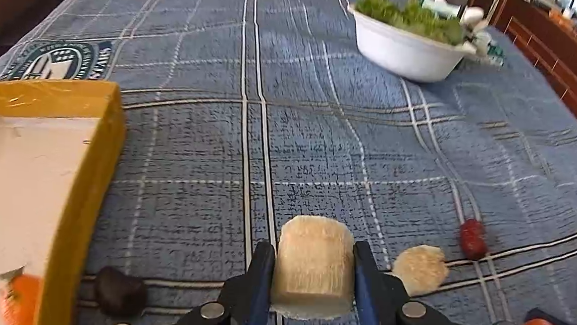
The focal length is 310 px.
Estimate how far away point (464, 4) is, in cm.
152.7
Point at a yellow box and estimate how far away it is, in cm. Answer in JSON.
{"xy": [77, 193], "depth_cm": 13.0}
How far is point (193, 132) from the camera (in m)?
0.219
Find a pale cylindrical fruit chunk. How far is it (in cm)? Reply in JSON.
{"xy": [312, 267], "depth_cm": 10.6}
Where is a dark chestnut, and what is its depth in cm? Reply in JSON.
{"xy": [119, 290], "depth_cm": 12.1}
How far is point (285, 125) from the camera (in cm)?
23.6
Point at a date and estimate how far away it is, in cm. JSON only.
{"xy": [472, 237], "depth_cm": 19.1}
